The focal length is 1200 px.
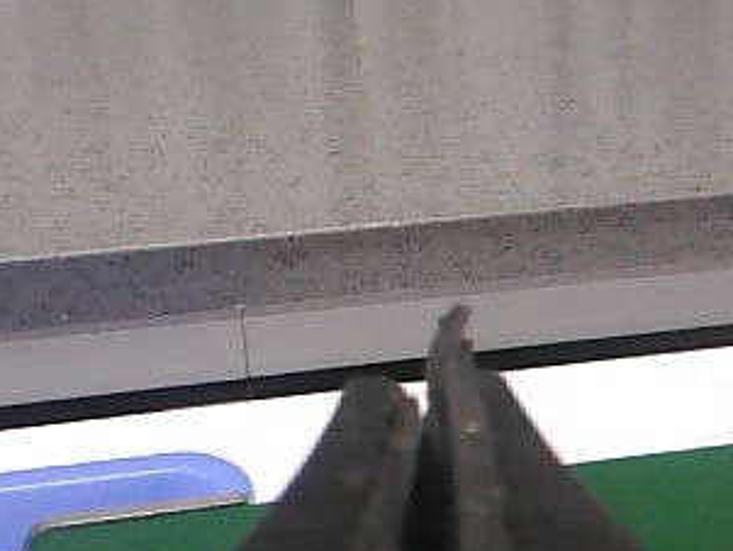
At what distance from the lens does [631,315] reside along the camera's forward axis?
25.04 inches

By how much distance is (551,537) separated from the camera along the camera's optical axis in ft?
0.269

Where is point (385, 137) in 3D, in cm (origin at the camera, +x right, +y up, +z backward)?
(1.1, 8.1, -69.8)

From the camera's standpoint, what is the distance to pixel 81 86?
0.805 metres

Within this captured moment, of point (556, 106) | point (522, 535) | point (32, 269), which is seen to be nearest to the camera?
point (522, 535)

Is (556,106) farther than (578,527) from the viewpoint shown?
Yes

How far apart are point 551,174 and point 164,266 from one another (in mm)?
208

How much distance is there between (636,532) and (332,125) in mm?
364

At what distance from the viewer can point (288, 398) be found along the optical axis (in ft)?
2.062

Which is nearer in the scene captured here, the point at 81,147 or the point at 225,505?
the point at 225,505

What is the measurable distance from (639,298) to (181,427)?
9.64 inches

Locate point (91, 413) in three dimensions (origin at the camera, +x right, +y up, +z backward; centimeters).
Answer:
(-14.2, -7.0, -63.7)

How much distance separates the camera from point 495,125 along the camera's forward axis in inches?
27.72

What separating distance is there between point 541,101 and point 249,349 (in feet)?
0.821

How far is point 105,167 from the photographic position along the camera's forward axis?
2.223 feet

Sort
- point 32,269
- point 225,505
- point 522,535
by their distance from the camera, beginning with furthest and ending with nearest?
point 32,269, point 225,505, point 522,535

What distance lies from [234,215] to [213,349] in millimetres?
70

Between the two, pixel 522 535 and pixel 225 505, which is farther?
pixel 225 505

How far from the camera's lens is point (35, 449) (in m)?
0.601

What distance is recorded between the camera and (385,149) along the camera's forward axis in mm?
682

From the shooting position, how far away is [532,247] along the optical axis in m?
0.608

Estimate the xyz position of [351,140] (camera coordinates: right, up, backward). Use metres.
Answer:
(-0.009, 0.079, -0.697)

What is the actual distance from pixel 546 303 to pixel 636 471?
18.3 cm
